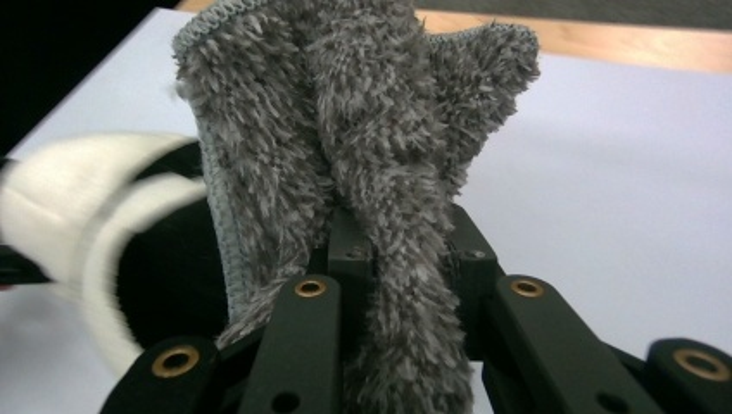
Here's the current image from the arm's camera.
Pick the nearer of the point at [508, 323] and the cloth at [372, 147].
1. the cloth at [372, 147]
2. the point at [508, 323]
2. the point at [508, 323]
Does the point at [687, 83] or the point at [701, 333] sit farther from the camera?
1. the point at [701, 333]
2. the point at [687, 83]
2. the point at [687, 83]
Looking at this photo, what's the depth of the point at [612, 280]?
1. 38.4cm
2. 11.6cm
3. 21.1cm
3. 21.1cm
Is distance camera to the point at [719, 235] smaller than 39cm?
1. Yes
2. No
1. Yes
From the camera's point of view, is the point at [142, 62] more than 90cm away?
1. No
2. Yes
1. No
